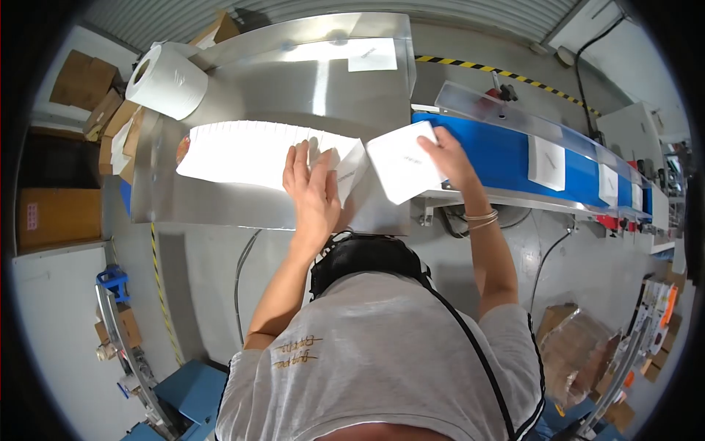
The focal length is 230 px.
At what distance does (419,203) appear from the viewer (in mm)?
1288

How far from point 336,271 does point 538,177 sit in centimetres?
52.2

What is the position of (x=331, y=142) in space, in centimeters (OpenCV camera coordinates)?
(-4.2, -13.6, 34.3)

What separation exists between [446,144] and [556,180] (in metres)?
0.360

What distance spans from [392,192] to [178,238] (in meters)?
1.833

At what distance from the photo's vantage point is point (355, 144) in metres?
0.345

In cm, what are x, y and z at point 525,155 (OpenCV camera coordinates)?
(41.2, -17.7, 42.3)

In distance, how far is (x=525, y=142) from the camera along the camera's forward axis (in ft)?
1.374

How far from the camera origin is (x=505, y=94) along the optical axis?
343 millimetres

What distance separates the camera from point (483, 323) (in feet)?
0.876

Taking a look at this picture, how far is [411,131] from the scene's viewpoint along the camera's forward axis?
0.359 metres

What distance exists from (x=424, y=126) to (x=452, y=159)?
7.4 centimetres

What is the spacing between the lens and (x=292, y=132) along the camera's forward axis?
34.5cm

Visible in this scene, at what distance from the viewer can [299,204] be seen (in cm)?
30.7

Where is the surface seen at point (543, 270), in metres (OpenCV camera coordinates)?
(1.393, 0.322, 1.253)

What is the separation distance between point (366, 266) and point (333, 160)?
0.717 feet

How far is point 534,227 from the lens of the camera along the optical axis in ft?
3.995

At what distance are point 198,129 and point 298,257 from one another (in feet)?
1.184
